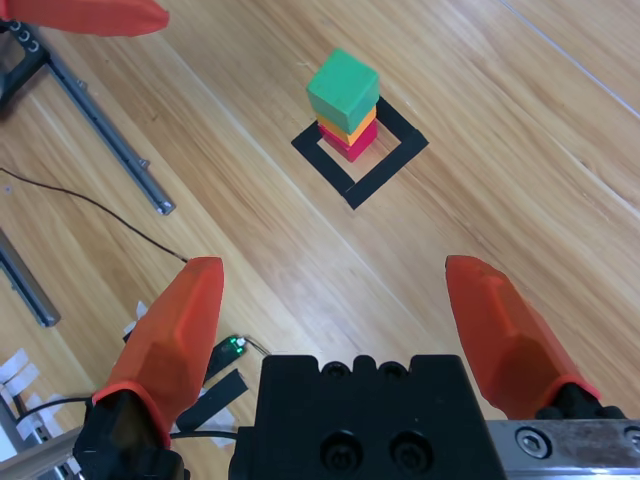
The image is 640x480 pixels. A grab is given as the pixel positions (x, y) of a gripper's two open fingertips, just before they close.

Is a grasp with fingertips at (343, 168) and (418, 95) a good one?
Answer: No

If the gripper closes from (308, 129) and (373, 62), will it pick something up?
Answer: Yes

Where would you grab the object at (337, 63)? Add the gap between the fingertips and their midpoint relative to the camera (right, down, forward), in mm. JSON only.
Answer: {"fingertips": [[309, 135], [381, 63]], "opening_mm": 84, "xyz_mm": [21, -123, 324]}

